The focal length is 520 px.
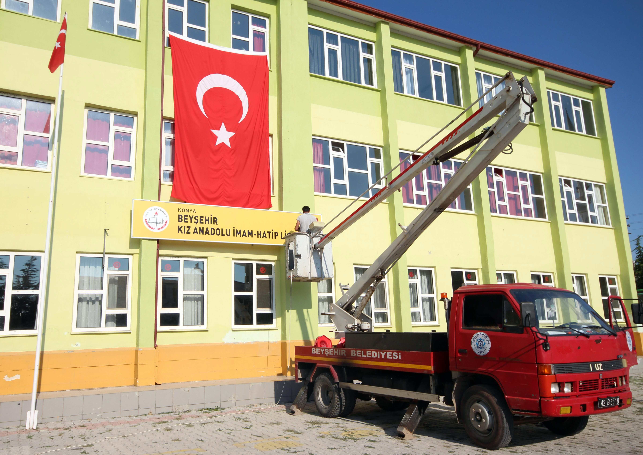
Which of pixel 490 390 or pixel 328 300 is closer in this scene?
pixel 490 390

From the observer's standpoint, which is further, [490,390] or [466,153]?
[466,153]

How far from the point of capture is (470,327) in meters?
8.14

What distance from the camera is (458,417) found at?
8055 millimetres

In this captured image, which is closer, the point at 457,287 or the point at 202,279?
the point at 202,279

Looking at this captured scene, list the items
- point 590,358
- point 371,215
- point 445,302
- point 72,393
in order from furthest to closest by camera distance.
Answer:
1. point 371,215
2. point 72,393
3. point 445,302
4. point 590,358

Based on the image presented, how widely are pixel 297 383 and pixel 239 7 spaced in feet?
36.6

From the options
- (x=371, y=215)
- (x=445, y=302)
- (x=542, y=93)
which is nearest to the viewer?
(x=445, y=302)

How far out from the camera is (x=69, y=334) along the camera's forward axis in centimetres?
1191

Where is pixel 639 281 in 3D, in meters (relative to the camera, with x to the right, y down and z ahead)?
(26.20, 4.42, 42.41)

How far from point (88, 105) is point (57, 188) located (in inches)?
93.6

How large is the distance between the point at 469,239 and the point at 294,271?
773 centimetres

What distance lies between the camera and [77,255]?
12367 millimetres

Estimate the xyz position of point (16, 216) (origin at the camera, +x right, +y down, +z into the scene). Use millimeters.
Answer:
(-7021, -254, 11859)

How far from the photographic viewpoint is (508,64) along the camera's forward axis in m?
21.1

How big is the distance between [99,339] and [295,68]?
9.50m

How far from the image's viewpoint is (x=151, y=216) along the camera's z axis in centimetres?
1285

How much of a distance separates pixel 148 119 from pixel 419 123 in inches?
368

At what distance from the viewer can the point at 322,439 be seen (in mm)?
8453

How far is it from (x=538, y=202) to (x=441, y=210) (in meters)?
12.2

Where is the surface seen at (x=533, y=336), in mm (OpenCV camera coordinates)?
(2947, 1509, 7160)

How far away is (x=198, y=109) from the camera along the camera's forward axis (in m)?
14.0

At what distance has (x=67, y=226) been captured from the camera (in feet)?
40.4
